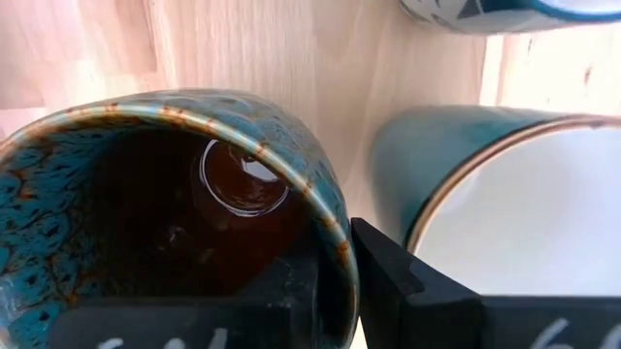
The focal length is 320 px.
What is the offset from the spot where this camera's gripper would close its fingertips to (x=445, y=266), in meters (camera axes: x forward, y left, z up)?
(0.001, -0.038, -0.013)

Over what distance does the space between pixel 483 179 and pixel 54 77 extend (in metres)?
0.274

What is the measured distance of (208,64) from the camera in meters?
0.201

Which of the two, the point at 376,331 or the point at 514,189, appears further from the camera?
the point at 514,189

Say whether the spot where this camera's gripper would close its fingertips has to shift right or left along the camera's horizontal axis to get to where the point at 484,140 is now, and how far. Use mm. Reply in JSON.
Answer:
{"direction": "right", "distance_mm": 48}

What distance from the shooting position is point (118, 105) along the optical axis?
70mm

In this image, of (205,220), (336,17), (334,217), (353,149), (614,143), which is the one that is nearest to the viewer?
(334,217)

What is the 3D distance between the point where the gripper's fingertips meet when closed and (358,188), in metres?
0.123

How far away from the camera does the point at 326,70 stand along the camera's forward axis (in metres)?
0.204

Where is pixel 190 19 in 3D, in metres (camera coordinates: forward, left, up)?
(0.194, 0.073, 0.097)

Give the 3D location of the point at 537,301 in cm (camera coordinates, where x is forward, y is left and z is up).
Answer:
(3.5, -2.6, -1.4)

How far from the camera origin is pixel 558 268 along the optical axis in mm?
112

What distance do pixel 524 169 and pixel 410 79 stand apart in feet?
0.404

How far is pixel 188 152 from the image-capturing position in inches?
6.24

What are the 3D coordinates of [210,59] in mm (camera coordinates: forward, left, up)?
(200, 62, 75)

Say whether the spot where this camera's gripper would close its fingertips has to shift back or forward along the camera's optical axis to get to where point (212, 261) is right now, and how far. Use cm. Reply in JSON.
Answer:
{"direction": "forward", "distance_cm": 3.8}

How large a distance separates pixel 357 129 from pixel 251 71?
0.080 metres

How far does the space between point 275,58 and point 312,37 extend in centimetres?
2.7

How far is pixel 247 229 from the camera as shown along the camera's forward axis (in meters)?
0.163

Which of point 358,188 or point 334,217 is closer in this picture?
point 334,217

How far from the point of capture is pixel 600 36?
0.680 ft

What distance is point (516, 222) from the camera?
105 mm

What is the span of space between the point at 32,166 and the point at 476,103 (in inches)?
9.29

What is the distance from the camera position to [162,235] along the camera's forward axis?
14.3 cm

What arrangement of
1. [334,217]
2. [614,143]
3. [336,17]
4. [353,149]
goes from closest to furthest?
[334,217] → [614,143] → [336,17] → [353,149]

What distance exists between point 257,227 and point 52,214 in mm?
86
